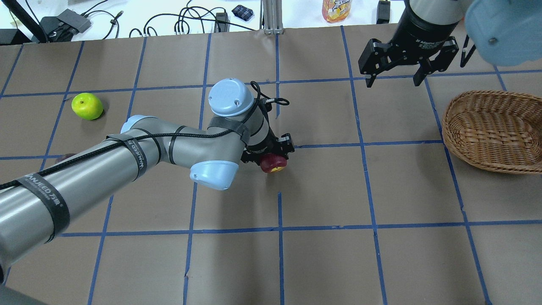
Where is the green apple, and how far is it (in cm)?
(86, 106), 90.5 cm
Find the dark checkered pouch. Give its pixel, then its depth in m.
(245, 14), 1.204 m
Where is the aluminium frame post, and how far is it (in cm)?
(270, 11), 97.8 cm
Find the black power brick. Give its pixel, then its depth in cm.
(221, 16), 120.9 cm
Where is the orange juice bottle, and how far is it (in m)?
(333, 11), 1.140 m
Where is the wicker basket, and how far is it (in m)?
(497, 130), 0.849 m
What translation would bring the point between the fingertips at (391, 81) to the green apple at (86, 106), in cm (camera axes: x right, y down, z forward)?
-79.8, -0.6, 33.6
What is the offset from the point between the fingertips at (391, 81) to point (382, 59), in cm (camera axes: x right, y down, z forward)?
-4.0, -2.4, -6.0
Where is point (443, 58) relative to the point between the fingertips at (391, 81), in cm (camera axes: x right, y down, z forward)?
5.8, -2.3, -7.0
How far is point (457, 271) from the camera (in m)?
0.72
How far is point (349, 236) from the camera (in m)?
0.77
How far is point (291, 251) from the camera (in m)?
0.76
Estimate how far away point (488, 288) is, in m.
0.70
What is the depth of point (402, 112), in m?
0.91
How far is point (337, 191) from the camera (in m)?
0.82
